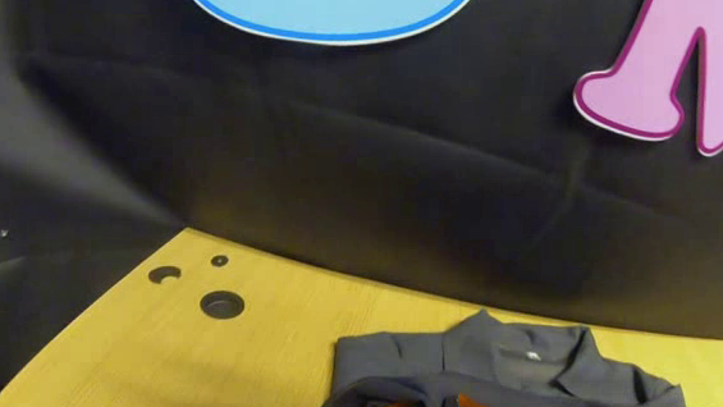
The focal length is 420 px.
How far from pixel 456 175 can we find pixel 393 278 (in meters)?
0.192

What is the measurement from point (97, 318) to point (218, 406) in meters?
0.196

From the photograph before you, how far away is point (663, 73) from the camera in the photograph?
266 millimetres

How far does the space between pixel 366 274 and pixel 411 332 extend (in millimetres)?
103

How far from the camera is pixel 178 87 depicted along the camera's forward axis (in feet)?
1.290

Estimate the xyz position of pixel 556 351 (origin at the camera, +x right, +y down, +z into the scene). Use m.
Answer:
(0.237, 0.211, 0.439)

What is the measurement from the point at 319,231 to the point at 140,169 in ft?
0.857

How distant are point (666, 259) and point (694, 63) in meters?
0.267

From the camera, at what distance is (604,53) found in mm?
277

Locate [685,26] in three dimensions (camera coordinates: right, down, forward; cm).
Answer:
(26.3, -18.0, 23.6)

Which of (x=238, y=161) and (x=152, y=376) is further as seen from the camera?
(x=238, y=161)

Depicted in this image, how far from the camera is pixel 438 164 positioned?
0.383 meters

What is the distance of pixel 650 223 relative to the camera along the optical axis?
0.361 m

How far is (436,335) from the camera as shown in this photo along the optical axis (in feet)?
1.463

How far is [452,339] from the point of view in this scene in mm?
434

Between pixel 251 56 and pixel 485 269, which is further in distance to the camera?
pixel 485 269

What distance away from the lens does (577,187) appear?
359 millimetres

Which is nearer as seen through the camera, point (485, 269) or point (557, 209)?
point (557, 209)

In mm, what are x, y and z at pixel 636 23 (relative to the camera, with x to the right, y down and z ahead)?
(217, -176, 252)

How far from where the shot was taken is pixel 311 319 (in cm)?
46.6

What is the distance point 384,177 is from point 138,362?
0.339 m
